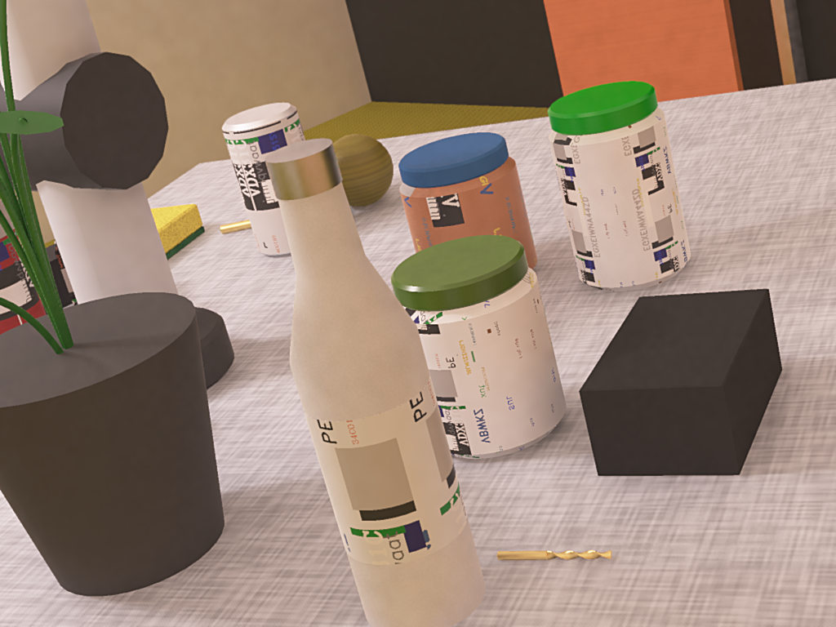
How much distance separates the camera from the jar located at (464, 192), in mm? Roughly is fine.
Roughly 1027 mm
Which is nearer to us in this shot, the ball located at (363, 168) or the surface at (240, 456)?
The surface at (240, 456)
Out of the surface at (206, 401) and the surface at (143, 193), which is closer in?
The surface at (206, 401)
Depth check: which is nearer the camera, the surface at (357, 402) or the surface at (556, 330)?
The surface at (357, 402)
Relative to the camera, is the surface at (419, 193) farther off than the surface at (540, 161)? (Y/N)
N
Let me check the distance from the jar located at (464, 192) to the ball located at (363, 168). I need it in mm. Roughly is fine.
Roughly 298 mm
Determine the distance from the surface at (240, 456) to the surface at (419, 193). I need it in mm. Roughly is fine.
Roughly 247 mm
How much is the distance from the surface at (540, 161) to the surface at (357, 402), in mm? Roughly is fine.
Roughly 747 mm
